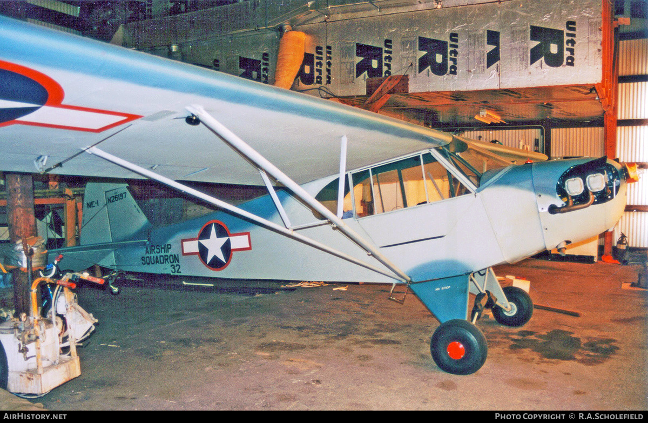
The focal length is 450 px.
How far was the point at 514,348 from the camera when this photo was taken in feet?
16.3

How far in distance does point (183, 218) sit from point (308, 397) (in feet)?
30.2

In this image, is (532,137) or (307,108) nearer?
(307,108)

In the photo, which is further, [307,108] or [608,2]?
[608,2]

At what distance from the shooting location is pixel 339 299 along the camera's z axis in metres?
7.47

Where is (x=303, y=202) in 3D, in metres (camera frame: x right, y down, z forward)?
(-0.24, -0.10, 5.17)

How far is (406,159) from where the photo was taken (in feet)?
15.6

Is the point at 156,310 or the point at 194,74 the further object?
the point at 156,310

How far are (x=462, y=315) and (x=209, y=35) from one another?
9.21 m

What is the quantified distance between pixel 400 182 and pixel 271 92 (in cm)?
226

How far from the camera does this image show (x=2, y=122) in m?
2.53

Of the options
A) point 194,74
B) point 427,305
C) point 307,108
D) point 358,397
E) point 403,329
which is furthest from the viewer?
point 403,329

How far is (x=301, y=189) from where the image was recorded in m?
3.79

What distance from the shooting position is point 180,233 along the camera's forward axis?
631 centimetres

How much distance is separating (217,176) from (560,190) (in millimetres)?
3308

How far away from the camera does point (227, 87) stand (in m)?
2.58

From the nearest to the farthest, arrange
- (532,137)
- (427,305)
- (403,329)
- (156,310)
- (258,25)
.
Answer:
1. (427,305)
2. (403,329)
3. (156,310)
4. (258,25)
5. (532,137)

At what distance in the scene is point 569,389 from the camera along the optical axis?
12.7 feet

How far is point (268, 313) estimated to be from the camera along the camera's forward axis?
6.59 metres

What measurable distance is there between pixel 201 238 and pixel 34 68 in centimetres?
426

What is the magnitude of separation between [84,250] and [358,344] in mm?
4582

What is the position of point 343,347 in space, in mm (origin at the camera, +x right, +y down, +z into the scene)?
(214, 1518, 5070)

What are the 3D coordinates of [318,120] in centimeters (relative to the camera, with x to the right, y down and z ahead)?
(-4, -68, 338)
